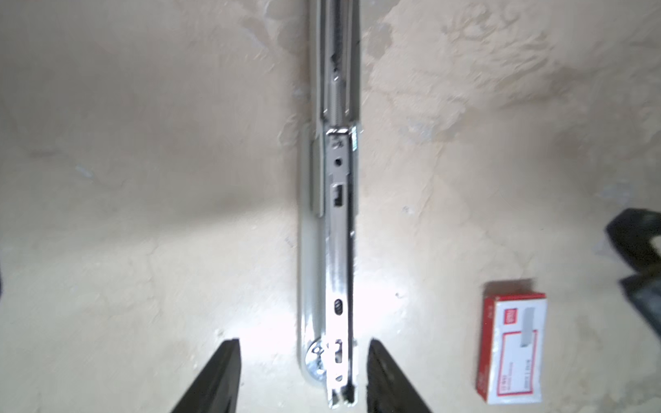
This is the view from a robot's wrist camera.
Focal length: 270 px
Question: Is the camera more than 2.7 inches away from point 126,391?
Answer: Yes.

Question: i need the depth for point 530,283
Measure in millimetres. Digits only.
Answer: 213

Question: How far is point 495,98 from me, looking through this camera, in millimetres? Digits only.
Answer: 187

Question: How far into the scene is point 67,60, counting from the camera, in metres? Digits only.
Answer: 0.125

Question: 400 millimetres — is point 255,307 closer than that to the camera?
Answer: Yes.

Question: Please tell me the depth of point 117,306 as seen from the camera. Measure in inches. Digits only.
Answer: 5.7

